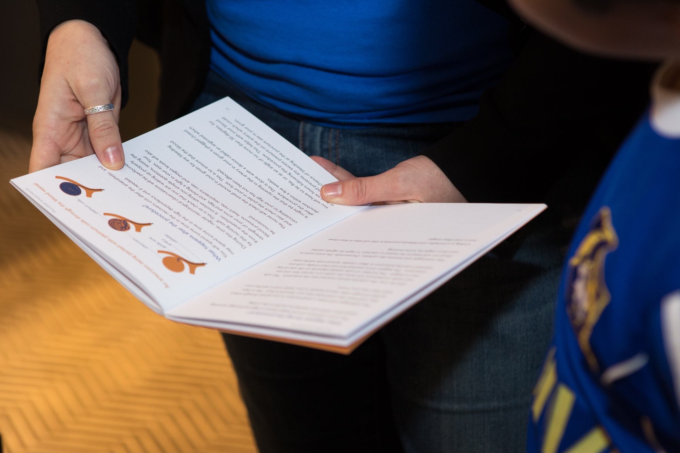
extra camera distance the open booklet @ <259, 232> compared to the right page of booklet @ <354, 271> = 0.077 meters
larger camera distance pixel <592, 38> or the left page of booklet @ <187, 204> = the left page of booklet @ <187, 204>
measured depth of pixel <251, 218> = 0.524 meters
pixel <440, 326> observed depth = 0.609 meters
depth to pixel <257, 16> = 0.604 meters
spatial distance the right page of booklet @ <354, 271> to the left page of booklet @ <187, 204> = 0.155 meters
